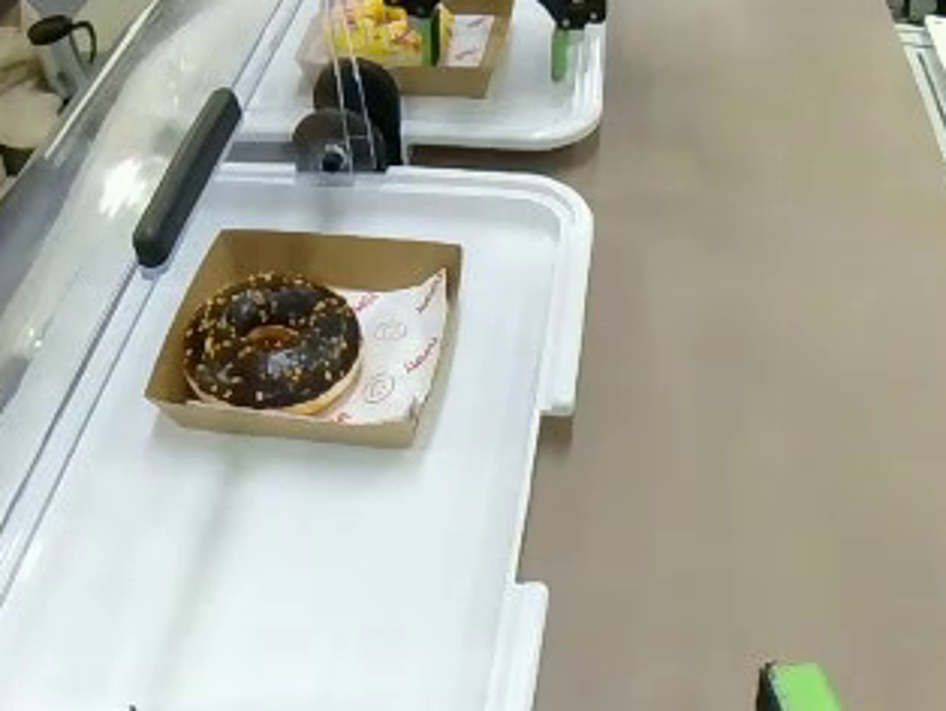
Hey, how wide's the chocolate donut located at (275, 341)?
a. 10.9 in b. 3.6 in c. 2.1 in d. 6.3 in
b. 3.6 in
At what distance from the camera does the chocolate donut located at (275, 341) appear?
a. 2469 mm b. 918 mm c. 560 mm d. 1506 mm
c. 560 mm
